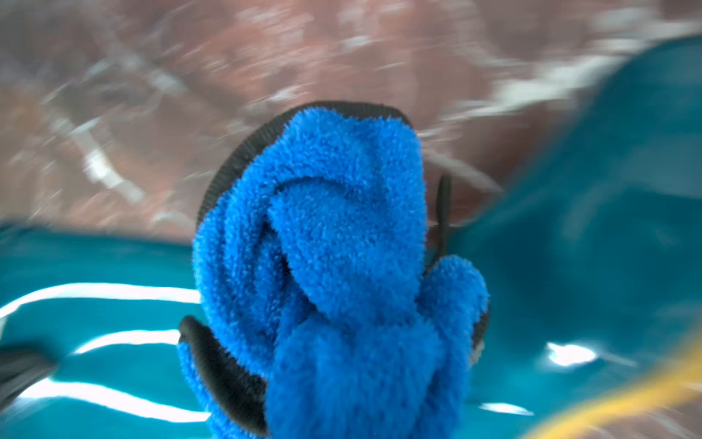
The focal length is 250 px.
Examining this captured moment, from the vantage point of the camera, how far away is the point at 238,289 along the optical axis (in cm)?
6.8

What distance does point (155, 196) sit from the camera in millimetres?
225

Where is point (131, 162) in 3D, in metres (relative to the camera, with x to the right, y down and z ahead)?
(-0.195, -0.046, 0.225)

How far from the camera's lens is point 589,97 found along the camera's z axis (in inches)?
5.30

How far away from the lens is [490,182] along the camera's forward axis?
15.5 centimetres

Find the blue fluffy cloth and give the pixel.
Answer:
[342, 266]

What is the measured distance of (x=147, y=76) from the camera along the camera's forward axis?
0.664ft

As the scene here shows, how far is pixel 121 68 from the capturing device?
0.207 metres

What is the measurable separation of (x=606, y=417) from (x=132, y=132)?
0.414 m

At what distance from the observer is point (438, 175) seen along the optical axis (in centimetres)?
16.2

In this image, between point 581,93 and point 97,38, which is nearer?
point 581,93

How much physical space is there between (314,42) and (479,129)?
0.390 ft

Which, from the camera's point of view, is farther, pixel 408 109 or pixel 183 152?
pixel 183 152

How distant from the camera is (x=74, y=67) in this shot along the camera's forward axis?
21.9 cm

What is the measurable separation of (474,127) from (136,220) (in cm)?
29.9

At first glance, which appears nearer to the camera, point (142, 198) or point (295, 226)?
point (295, 226)

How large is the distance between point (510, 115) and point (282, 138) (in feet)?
0.468

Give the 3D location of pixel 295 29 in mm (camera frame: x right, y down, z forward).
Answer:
(-33, -117, 166)
